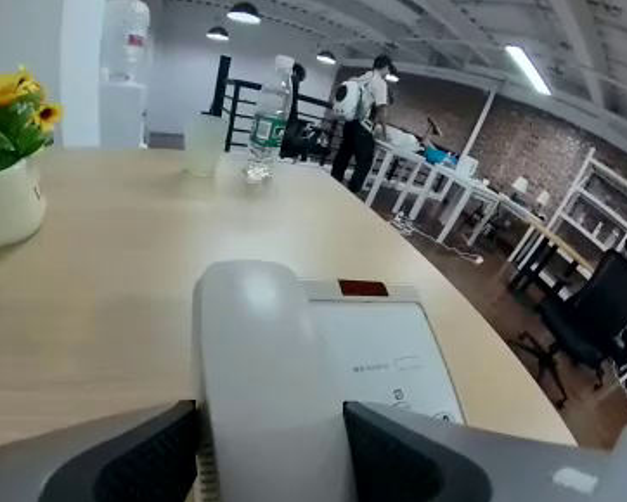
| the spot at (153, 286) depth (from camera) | 199 mm. |
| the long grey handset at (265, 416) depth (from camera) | 72 mm. |
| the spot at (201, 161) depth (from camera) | 435 mm. |
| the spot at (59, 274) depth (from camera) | 165 mm. |
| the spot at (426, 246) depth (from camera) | 3003 mm. |
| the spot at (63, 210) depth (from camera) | 236 mm. |
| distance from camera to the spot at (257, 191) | 458 mm. |
